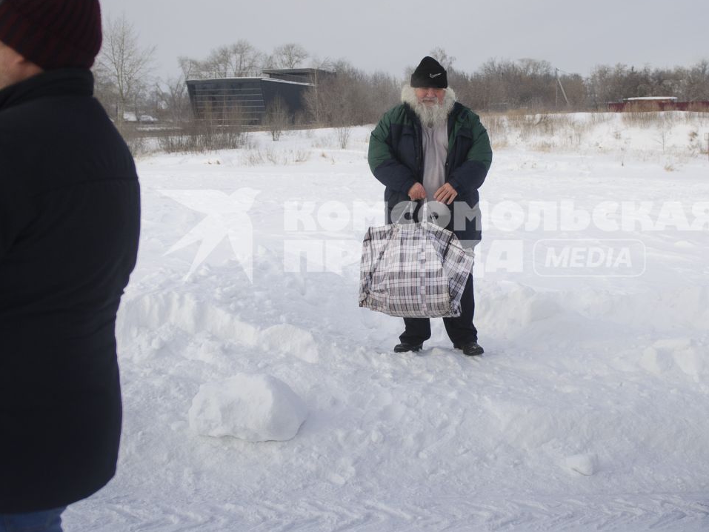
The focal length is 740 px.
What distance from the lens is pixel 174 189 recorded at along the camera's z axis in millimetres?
14593

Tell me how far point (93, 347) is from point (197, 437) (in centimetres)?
218

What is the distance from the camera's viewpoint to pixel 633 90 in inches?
2619

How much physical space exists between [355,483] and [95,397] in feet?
6.39

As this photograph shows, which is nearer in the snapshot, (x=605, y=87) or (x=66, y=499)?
(x=66, y=499)

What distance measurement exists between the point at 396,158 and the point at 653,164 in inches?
727

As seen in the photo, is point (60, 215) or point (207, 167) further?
point (207, 167)

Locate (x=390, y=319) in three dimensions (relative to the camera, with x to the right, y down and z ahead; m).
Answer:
(0.29, 0.41, 5.71)

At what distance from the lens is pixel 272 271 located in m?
6.68

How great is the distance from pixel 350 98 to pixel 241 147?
636 inches

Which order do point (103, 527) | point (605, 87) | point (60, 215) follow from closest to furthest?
point (60, 215) < point (103, 527) < point (605, 87)

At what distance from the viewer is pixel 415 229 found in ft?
15.0

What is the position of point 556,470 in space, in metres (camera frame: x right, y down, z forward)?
(0.97, 0.97, 3.50)

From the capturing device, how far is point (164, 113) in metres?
44.9

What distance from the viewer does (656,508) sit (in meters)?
3.15

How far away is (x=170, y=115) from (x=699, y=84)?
164 ft

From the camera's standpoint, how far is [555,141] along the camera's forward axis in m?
27.5

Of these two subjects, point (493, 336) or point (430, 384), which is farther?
point (493, 336)

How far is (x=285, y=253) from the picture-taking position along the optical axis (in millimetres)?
7494

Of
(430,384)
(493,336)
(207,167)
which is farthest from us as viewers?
(207,167)

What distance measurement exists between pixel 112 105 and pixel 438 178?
30681 mm

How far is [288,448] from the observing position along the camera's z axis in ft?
12.2

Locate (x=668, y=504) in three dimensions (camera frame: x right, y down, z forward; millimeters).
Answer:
(1388, 1048, 3185)
